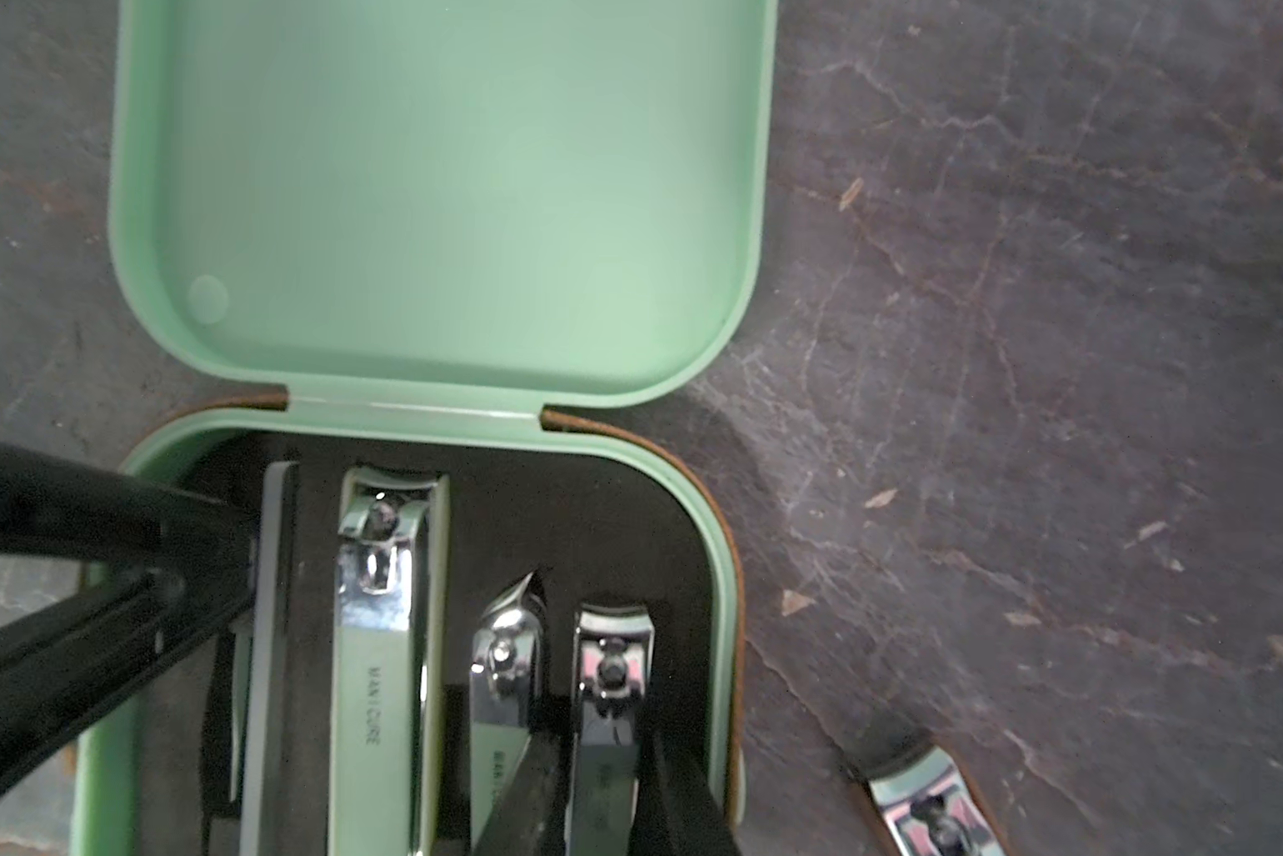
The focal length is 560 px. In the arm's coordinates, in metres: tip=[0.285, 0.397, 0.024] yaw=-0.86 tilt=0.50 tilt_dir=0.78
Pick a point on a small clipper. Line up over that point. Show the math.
Small clipper: at (606, 667)
Going straight down, the gripper lands at: (612, 775)
Error right in the picture ≈ -0.001 m
Error up in the picture ≈ 0.018 m
Picture right, in the arm's axes = (cos(yaw), sin(yaw)) = (cos(-0.86), sin(-0.86)) = (0.652, -0.758)
Picture up, in the arm's axes = (-sin(yaw), cos(yaw)) = (0.758, 0.652)
Move = error right × picture right + error up × picture up = -0.001 × (0.652, -0.758) + 0.018 × (0.758, 0.652) = (0.013, 0.012) m
Target = tip + move = (0.285, 0.397) + (0.013, 0.012) = (0.298, 0.409) m
Length of the move = √(0.013² + 0.012²) = 0.018 m
Already lined up (within 0.02 m)? 0.018 < 0.02, so yes
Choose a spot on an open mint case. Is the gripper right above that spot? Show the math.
Open mint case: at (428, 189)
Going straight down, the gripper lands at: (612, 775)
Error right in the picture ≈ -0.036 m
Error up in the picture ≈ 0.099 m
Picture right, in the arm's axes = (cos(yaw), sin(yaw)) = (cos(-0.86), sin(-0.86)) = (0.652, -0.758)
Picture up, in the arm's axes = (-sin(yaw), cos(yaw)) = (0.758, 0.652)
Move = error right × picture right + error up × picture up = -0.036 × (0.652, -0.758) + 0.099 × (0.758, 0.652) = (0.052, 0.092) m
Target = tip + move = (0.285, 0.397) + (0.052, 0.092) = (0.337, 0.489) m
Length of the move = √(0.052² + 0.092²) = 0.106 m
Lined up (within 0.02 m)? 0.106 ≥ 0.02, so no
